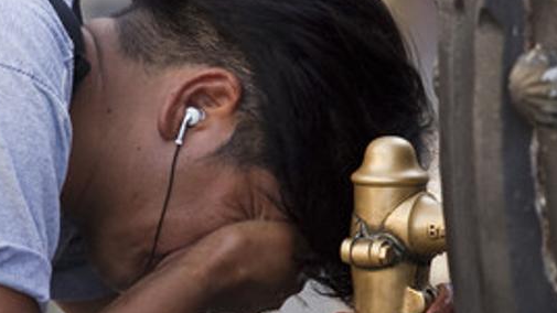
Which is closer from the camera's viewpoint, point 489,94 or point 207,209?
point 489,94

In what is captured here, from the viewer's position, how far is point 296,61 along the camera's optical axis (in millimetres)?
4509

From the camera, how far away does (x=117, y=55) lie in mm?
4600

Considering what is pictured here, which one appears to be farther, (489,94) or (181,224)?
(181,224)

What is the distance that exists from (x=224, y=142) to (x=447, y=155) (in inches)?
33.4

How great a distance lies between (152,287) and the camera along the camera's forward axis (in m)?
4.34

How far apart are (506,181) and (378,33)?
3.81ft

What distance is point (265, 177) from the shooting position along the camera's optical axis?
448 cm

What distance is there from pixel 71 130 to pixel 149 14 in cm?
51

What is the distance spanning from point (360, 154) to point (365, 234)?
536mm

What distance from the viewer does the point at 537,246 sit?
3503 millimetres

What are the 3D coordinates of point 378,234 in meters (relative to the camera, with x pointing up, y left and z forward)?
(-0.07, -0.09, 4.02)

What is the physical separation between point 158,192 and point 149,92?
0.32 ft

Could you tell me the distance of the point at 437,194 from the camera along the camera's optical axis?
488 cm

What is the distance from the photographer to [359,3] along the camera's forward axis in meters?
4.64

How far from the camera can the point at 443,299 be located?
4.09 m

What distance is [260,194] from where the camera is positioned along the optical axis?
449 centimetres

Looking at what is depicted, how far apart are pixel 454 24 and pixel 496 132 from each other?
13cm

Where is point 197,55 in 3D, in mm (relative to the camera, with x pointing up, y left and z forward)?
(97, 77, 4570)

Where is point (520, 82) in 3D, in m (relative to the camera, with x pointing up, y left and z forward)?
(0.05, -0.17, 3.42)

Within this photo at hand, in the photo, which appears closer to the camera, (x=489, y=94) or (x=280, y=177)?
(x=489, y=94)
